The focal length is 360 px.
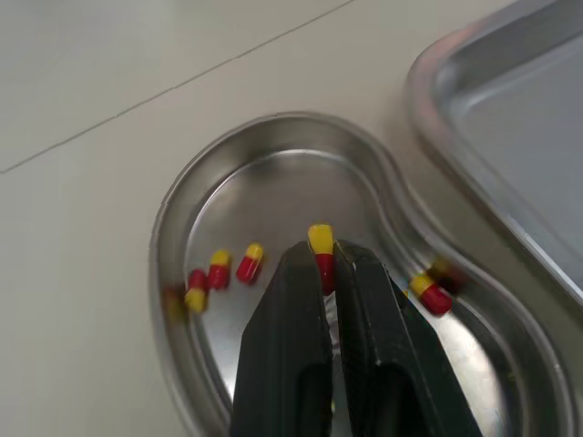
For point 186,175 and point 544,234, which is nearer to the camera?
point 544,234

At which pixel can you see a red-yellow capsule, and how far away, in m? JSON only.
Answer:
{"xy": [321, 245], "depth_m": 0.100}

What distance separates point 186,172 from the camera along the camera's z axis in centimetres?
16.8

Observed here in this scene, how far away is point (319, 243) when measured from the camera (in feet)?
0.331

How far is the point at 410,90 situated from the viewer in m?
0.171

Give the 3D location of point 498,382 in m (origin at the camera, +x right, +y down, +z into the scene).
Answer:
(0.071, 0.057, 0.123)

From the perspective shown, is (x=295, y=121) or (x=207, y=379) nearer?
(x=207, y=379)

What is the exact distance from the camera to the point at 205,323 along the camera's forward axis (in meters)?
0.153

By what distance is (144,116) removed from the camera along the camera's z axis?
23.6cm

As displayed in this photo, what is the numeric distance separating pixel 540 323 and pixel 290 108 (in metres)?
0.164

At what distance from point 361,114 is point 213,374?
0.503 ft

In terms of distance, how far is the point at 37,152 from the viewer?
9.39 inches

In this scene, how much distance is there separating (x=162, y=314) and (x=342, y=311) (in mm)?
84

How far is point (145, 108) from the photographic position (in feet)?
0.786

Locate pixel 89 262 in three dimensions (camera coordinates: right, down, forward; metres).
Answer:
(-0.106, 0.023, 0.185)

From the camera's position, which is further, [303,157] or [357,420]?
[303,157]

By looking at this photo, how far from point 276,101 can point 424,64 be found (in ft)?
0.286

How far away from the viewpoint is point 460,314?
5.35 inches
